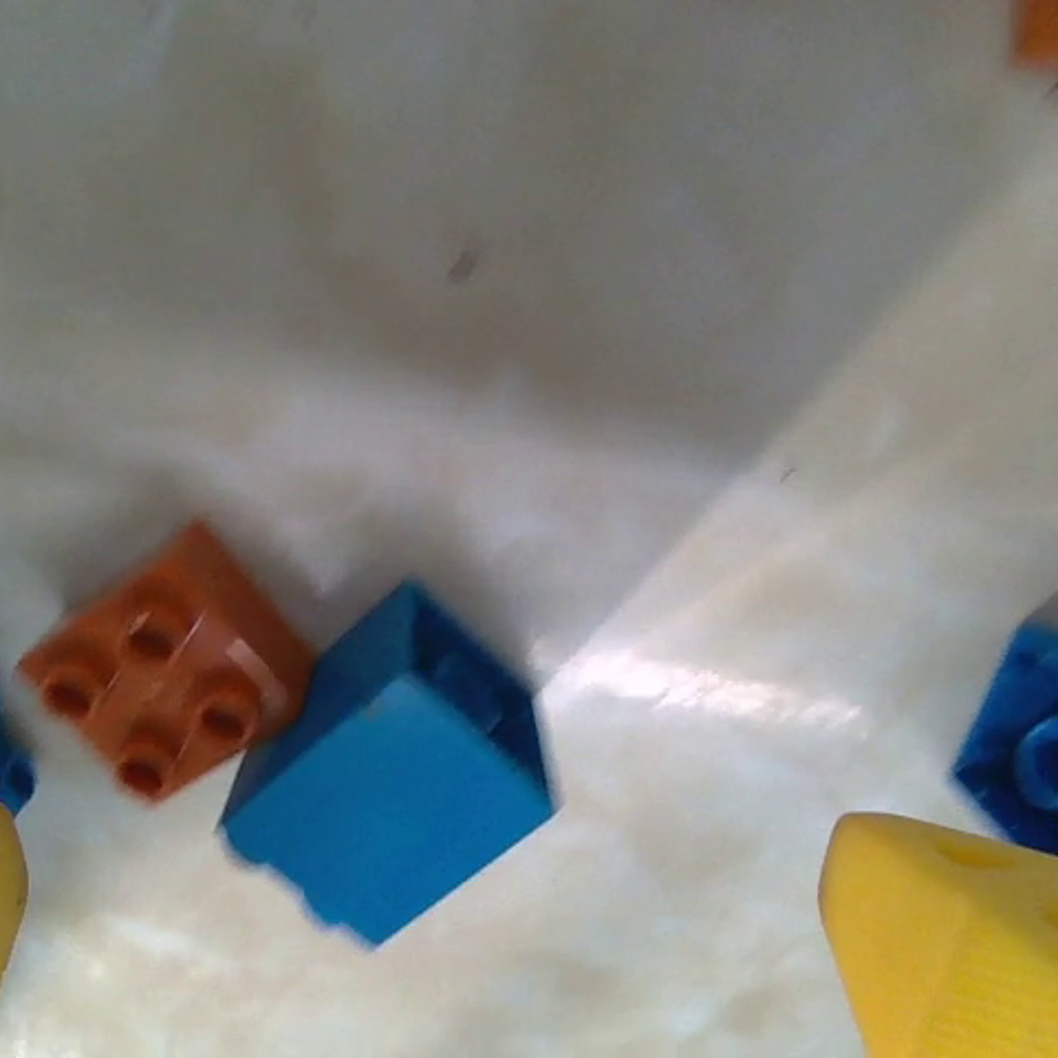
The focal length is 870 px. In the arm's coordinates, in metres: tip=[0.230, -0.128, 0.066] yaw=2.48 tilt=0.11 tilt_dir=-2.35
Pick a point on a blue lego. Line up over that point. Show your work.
Blue lego: at (389, 761)
Where the gripper would land: (417, 726)
Error right in the image ≈ -0.004 m
Error up in the image ≈ -0.006 m
Image right, in the arm's axes = (cos(yaw), sin(yaw)) = (cos(2.48), sin(2.48)) = (-0.789, 0.614)
Image up, in the arm's axes = (-sin(yaw), cos(yaw)) = (-0.614, -0.789)
Move = error right * image right + error up * image up = -0.004 * (-0.789, 0.614) + (-0.006) * (-0.614, -0.789) = (0.007, 0.002) m
Goal = tip + move = (0.230, -0.128) + (0.007, 0.002) = (0.237, -0.126) m
Distance to move = sqrt(0.007^2 + 0.002^2) = 0.007 m
Lined up already (within 0.02 m)? 0.007 < 0.02, so yes
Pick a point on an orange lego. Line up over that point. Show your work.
Orange lego: at (166, 686)
Where the gripper would land: (417, 726)
Error right in the image ≈ -0.038 m
Error up in the image ≈ -0.002 m
Image right, in the arm's axes = (cos(yaw), sin(yaw)) = (cos(2.48), sin(2.48)) = (-0.789, 0.614)
Image up, in the arm's axes = (-sin(yaw), cos(yaw)) = (-0.614, -0.789)
Move = error right * image right + error up * image up = -0.038 * (-0.789, 0.614) + (-0.002) * (-0.614, -0.789) = (0.031, -0.022) m
Goal = tip + move = (0.230, -0.128) + (0.031, -0.022) = (0.261, -0.150) m
Distance to move = sqrt(0.031^2 + (-0.022)^2) = 0.038 m
Lined up already (within 0.02 m)? 0.038 >= 0.02, so no
